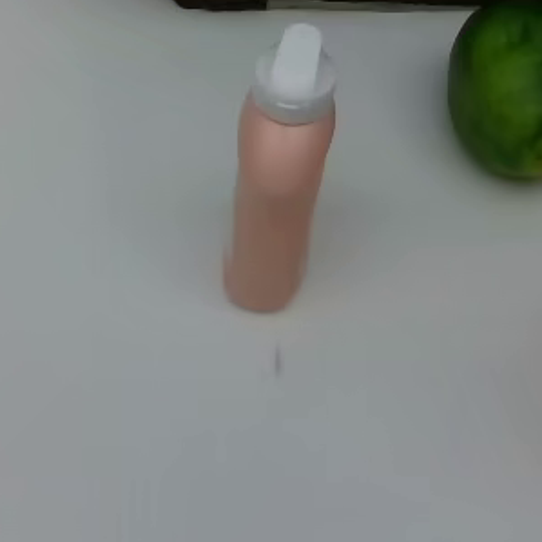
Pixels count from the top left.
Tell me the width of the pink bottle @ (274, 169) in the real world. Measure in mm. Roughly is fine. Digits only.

29

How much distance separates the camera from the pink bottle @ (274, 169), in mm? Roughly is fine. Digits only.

364

